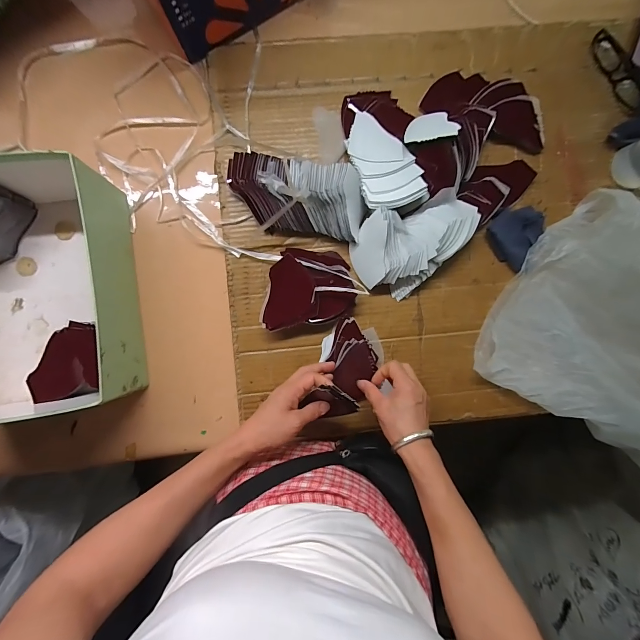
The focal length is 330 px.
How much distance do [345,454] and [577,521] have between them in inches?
44.18

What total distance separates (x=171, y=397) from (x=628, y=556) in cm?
137.0

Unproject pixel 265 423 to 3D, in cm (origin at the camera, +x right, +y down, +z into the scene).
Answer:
(-6.4, 12.2, 38.4)

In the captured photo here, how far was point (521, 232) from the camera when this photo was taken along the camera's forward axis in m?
0.502

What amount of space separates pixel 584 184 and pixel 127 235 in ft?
2.328

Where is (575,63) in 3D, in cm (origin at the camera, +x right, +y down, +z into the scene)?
(40.1, -40.3, 51.3)

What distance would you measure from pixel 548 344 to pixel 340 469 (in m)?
0.362

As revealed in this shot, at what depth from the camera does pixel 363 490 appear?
0.390 m

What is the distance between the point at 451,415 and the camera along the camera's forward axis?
1.671 ft

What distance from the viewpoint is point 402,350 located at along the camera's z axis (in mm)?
512

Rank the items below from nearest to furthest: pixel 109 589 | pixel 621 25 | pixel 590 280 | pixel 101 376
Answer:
pixel 109 589, pixel 101 376, pixel 590 280, pixel 621 25

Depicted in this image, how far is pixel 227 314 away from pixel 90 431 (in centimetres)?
26.3

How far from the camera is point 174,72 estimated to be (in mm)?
493

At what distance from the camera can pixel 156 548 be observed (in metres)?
0.337

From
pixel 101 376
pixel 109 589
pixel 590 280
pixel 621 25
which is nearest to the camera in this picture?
pixel 109 589

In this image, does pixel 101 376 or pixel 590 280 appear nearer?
pixel 101 376

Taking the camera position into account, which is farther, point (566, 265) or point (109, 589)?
point (566, 265)

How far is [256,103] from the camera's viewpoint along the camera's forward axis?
0.491 m

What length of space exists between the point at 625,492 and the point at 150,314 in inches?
62.05

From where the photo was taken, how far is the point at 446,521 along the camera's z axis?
0.352 meters

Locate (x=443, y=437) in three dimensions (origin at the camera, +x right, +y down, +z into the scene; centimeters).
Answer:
(48.7, 46.5, 129.0)

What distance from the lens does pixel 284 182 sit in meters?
0.410

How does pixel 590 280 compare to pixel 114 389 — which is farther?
pixel 590 280
